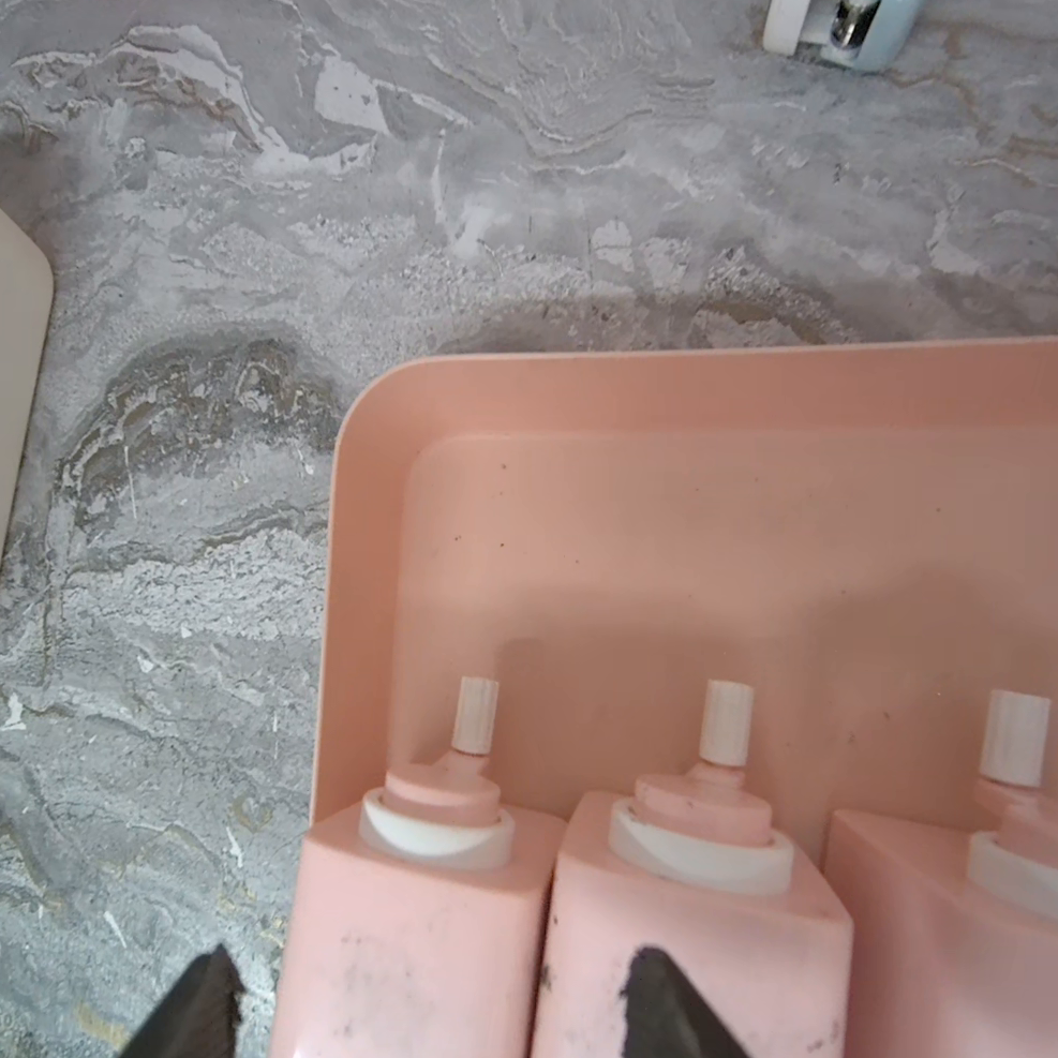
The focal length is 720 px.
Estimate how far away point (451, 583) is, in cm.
22.7
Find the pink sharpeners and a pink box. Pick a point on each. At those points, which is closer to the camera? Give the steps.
Pink sharpeners: pixel (405, 978), depth ~ 14.2 cm
Pink box: pixel (894, 487), depth ~ 19.5 cm
Depths: 14.2 < 19.5
Answer: pink sharpeners
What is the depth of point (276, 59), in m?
0.263
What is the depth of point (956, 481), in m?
0.191
